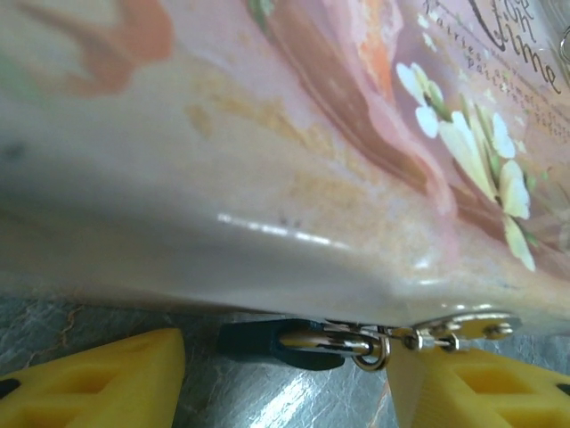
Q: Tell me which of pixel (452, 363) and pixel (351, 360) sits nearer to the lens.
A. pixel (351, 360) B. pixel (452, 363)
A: B
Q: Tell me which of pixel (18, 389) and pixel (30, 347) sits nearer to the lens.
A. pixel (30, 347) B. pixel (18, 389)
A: B
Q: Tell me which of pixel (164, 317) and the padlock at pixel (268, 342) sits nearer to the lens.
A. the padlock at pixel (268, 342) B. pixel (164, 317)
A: A
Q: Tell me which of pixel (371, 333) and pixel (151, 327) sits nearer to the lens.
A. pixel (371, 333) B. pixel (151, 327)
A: A
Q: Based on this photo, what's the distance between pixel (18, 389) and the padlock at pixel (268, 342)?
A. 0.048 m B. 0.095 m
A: A
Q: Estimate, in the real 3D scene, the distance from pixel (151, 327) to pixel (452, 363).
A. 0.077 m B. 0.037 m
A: A
